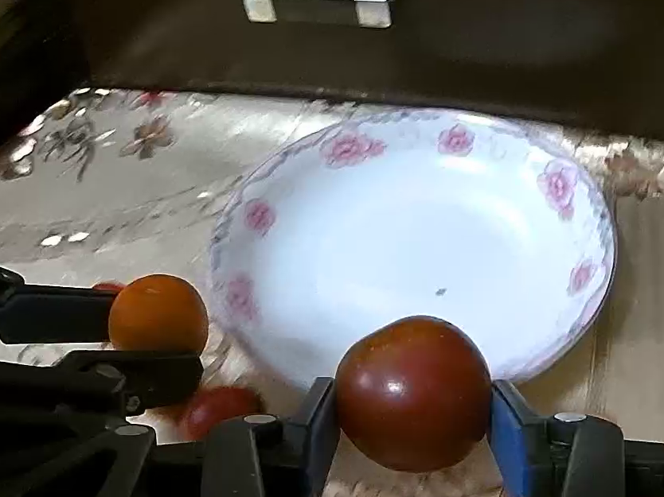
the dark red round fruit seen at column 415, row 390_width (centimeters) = 3.4
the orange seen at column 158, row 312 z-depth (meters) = 0.170
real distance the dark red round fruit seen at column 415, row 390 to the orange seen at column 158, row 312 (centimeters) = 9.4
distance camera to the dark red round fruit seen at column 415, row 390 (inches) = 4.8
